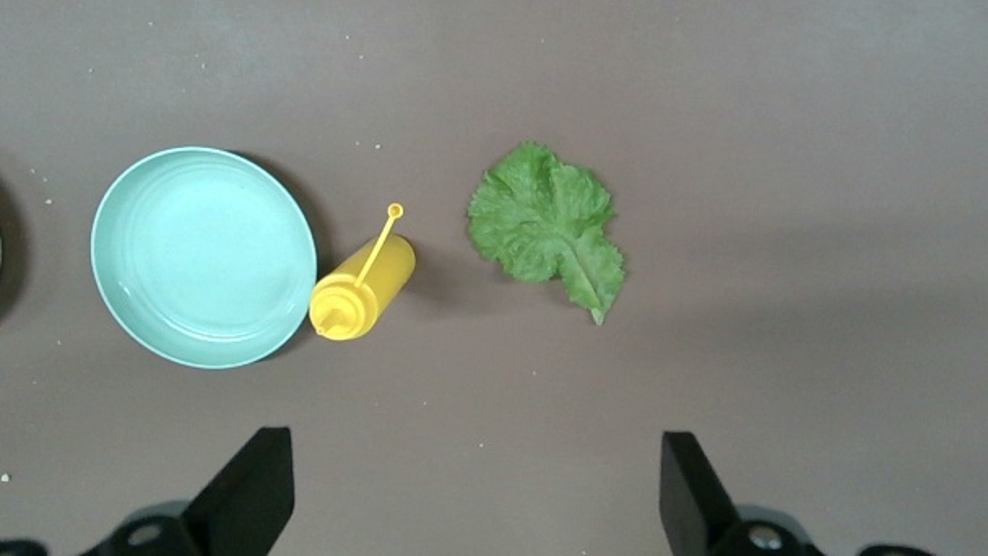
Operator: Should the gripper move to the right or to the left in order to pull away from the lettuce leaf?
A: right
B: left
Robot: B
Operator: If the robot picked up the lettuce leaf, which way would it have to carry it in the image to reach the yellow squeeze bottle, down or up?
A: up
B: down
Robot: B
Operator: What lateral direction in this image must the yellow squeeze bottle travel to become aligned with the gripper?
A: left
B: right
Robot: B
